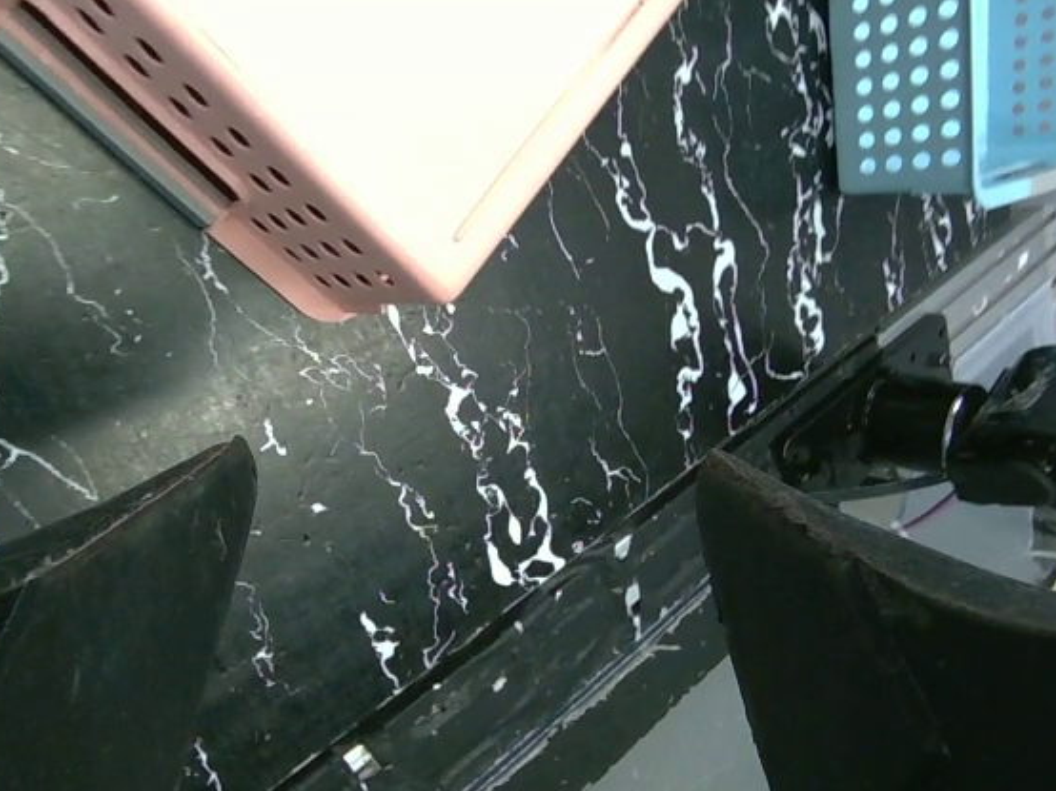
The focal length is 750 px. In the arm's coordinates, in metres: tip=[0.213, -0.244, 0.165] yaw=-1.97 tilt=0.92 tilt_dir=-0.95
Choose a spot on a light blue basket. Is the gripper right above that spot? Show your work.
Light blue basket: pixel (965, 10)
Going straight down, the gripper lands at: (242, 377)
Gap right in the image ≈ 0.336 m
Gap up in the image ≈ 0.169 m
Image right, in the arm's axes = (cos(yaw), sin(yaw)) = (cos(-1.97), sin(-1.97)) = (-0.389, -0.921)
Image up, in the arm's axes = (-sin(yaw), cos(yaw)) = (0.921, -0.389)
Move = gap right × image right + gap up × image up = 0.336 × (-0.389, -0.921) + 0.169 × (0.921, -0.389) = (0.025, -0.375) m
Target = tip + move = (0.213, -0.244) + (0.025, -0.375) = (0.238, -0.619) m
Distance to move = √(0.025² + (-0.375)²) = 0.376 m
Lined up (within 0.02 m)? 0.376 ≥ 0.02, so no
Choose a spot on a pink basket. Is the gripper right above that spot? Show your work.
Pink basket: pixel (351, 86)
Going straight down, the gripper lands at: (242, 377)
Gap right in the image ≈ 0.005 m
Gap up in the image ≈ 0.086 m
Image right, in the arm's axes = (cos(yaw), sin(yaw)) = (cos(-1.97), sin(-1.97)) = (-0.389, -0.921)
Image up, in the arm's axes = (-sin(yaw), cos(yaw)) = (0.921, -0.389)
Move = gap right × image right + gap up × image up = 0.005 × (-0.389, -0.921) + 0.086 × (0.921, -0.389) = (0.077, -0.038) m
Target = tip + move = (0.213, -0.244) + (0.077, -0.038) = (0.290, -0.282) m
Distance to move = √(0.077² + (-0.038)²) = 0.086 m
Lined up (within 0.02 m)? 0.086 ≥ 0.02, so no
